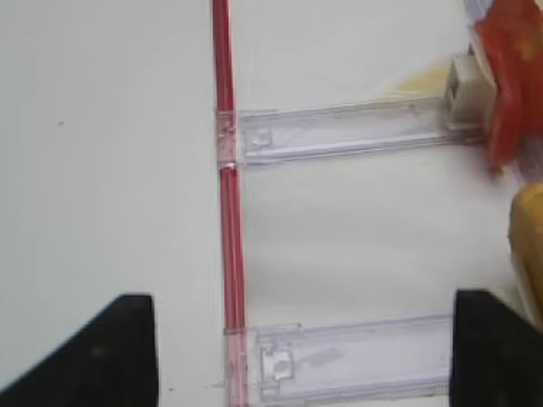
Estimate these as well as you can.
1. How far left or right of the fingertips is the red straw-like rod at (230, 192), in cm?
left: 3.7 centimeters
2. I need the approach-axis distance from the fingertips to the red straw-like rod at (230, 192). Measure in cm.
25.7 centimeters
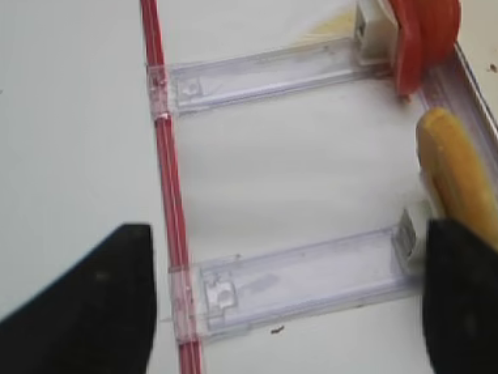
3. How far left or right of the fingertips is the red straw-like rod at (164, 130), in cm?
left: 7.3 centimeters
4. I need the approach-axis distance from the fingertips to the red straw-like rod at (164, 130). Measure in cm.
25.8 centimeters
